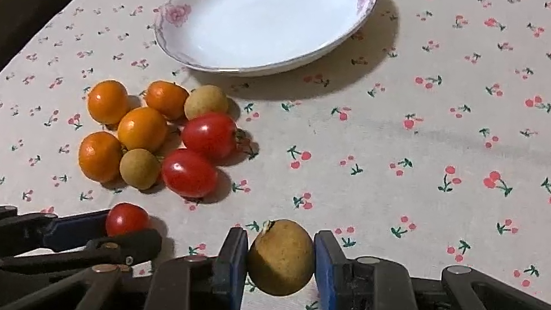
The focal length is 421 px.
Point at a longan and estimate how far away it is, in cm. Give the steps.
Location: (280, 257)
Opposite edges: (280, 219), (280, 296)
Span in pixels = 296 - 219 = 77 px
Physical span ≈ 2.5 cm
Depth = focal length × physical span / span in pixels = 421 × 2.5 / 77 = 13.7 cm
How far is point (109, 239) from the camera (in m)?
0.216
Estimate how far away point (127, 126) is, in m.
0.279
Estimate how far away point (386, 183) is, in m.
0.245
